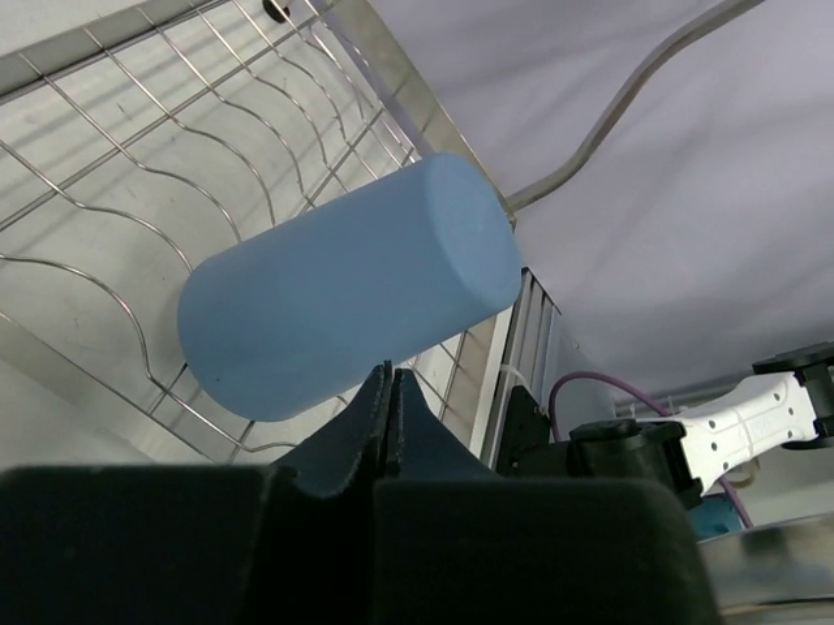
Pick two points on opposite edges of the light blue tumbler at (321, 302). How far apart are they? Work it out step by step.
Actual size ≈ 14.3 cm
Endpoints: (189, 367), (504, 213)
Size in the image = √((504 − 189)² + (367 − 213)²) = 351 px
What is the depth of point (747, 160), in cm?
52.0
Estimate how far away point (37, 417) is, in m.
0.213
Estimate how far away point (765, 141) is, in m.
0.504
